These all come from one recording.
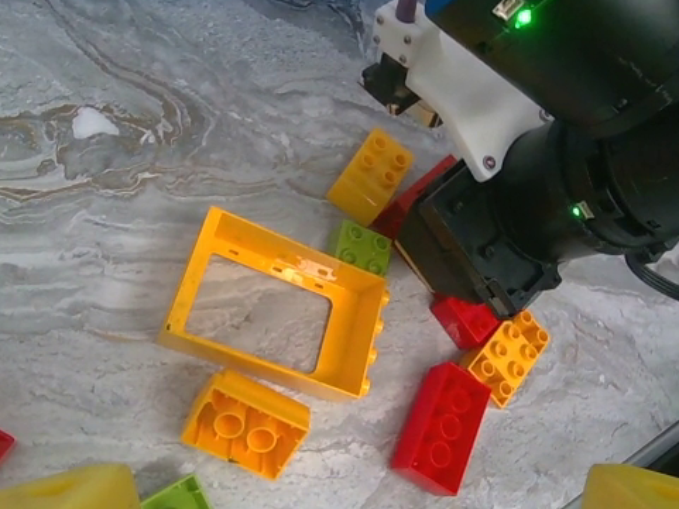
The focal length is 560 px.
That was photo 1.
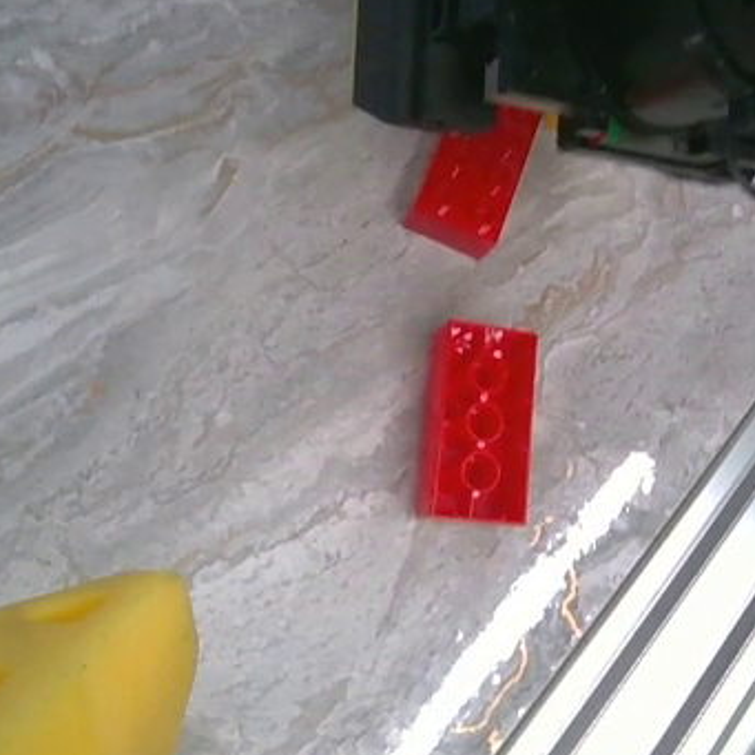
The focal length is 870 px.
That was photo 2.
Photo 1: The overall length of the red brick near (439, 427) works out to 6.7 centimetres.
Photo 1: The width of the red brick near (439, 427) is 3.8 centimetres.
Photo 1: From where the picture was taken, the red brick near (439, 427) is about 29.1 centimetres away.
